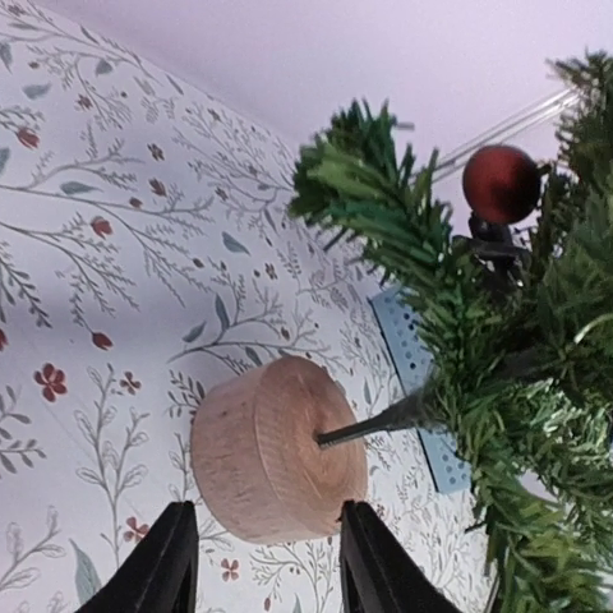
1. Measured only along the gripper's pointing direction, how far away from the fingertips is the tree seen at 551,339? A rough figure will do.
Roughly 4 cm
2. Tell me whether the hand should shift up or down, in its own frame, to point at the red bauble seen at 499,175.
Up
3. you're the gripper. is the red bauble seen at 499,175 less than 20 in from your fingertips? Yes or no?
Yes
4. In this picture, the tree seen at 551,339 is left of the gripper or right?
Right
